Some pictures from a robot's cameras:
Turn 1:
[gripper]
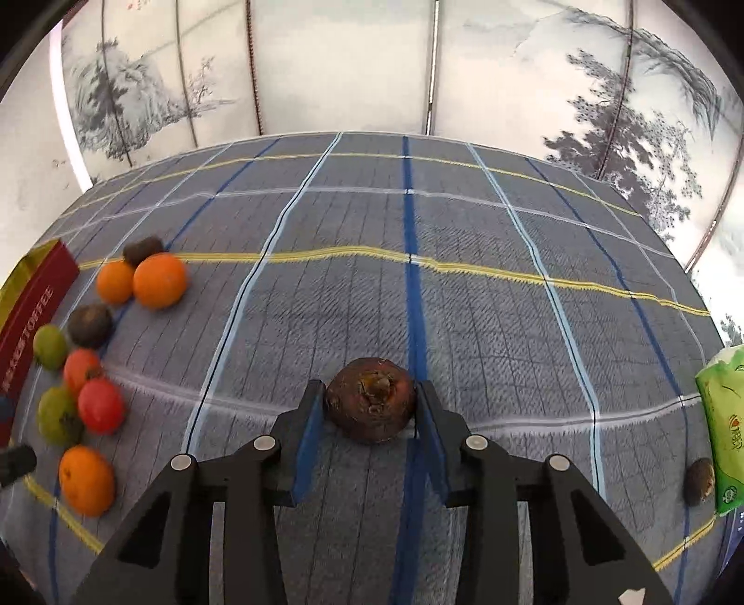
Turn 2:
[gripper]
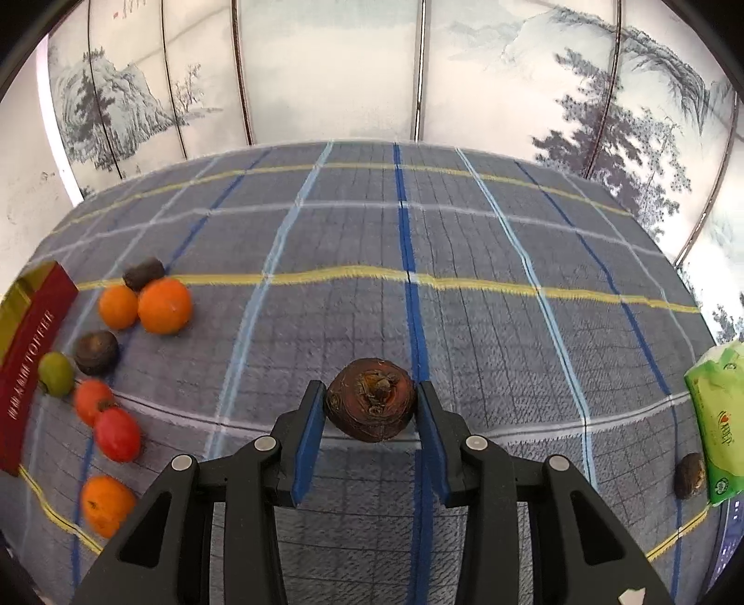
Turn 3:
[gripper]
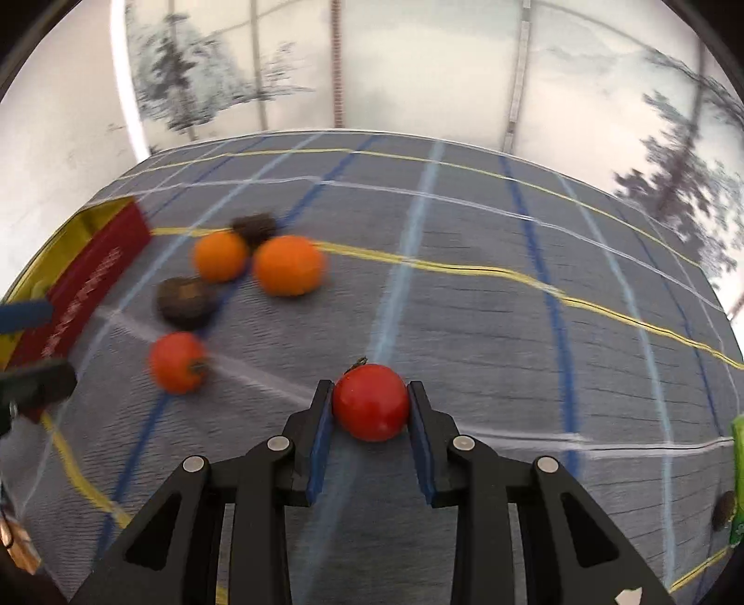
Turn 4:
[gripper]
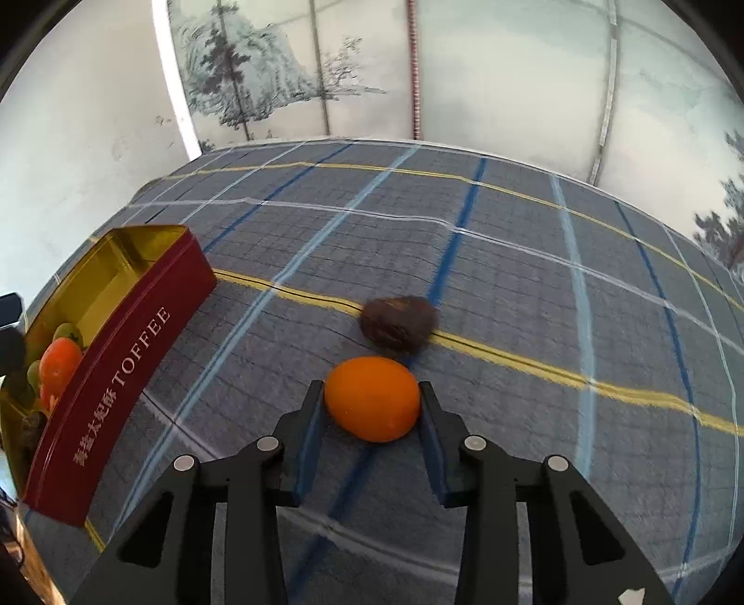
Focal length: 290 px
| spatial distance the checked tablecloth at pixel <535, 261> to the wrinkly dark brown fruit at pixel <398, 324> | 13.5 cm. |
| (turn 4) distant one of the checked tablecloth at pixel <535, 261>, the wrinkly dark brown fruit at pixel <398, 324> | The checked tablecloth. |
